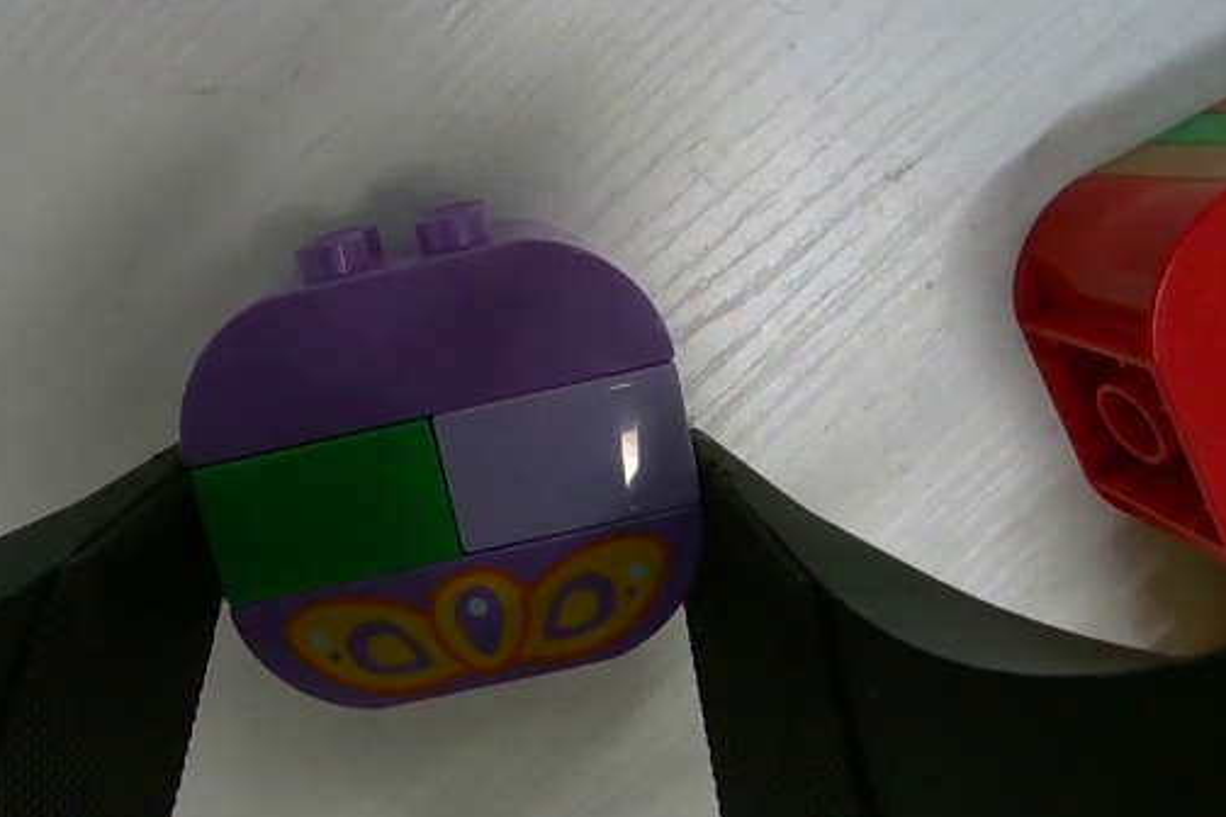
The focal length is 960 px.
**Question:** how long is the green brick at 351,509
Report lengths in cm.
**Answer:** 3.1 cm

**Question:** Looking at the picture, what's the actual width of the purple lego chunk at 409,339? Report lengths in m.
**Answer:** 0.020 m

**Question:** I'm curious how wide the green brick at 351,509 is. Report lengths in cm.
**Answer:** 1.8 cm

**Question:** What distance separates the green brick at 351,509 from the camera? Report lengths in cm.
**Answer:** 12.1 cm

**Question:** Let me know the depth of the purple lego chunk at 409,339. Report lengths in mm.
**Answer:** 119 mm

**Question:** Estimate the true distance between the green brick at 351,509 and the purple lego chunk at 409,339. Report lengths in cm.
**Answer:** 2.3 cm

